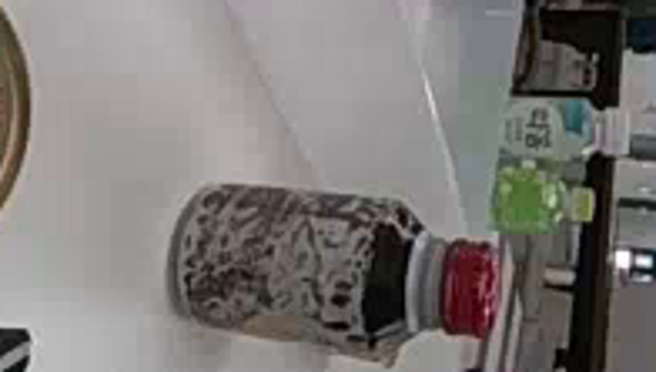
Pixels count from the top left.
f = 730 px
<question>Which has more distance from the camera: the surface at (249, 333) or the surface at (45, 132)?
[A] the surface at (45, 132) [B] the surface at (249, 333)</question>
<answer>B</answer>
<question>What's the distance to the surface at (316, 273) from the camera position?
[A] 28.9 cm [B] 13.3 cm</question>
<answer>A</answer>
<question>Need depth of the surface at (205, 323) from the camera.
[A] 299.7 cm [B] 67.9 cm [C] 142.7 cm [D] 32.3 cm</question>
<answer>D</answer>
